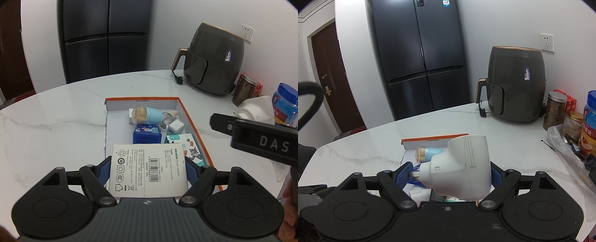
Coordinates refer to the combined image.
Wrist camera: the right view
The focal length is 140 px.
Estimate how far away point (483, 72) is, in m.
1.11
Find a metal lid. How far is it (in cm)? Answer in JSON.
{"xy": [558, 96], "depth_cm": 36.9}
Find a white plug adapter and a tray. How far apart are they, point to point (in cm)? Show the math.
White plug adapter: pixel (460, 167), depth ≈ 9.5 cm
Tray: pixel (435, 139), depth ≈ 44.0 cm
Offset across the image ≈ 4.6 cm
Depth offset = 44.0 - 9.5 = 34.5 cm
Distance = sqrt(offset across the image^2 + depth offset^2) = sqrt(4.6^2 + 34.5^2) = 34.8 cm
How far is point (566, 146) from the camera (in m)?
0.30
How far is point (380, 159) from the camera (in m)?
0.45
